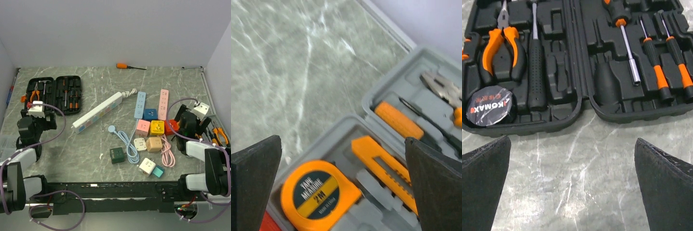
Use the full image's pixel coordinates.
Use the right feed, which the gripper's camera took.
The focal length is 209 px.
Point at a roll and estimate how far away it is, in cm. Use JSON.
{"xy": [489, 107], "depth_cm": 23.7}
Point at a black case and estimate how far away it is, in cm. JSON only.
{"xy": [580, 72], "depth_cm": 25.2}
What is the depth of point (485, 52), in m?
0.273
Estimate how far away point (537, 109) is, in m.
0.248
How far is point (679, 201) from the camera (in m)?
0.080
